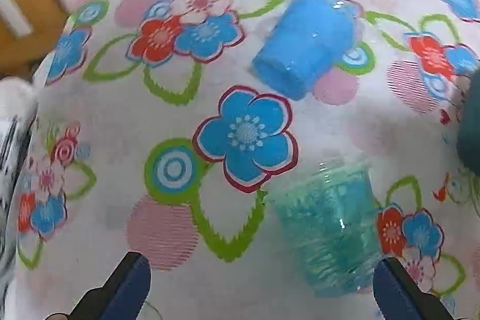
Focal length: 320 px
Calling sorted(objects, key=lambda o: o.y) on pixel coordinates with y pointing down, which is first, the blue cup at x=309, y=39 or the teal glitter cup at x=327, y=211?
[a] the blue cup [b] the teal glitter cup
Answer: a
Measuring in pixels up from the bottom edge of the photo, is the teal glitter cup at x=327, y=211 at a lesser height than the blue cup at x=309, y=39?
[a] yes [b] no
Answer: a
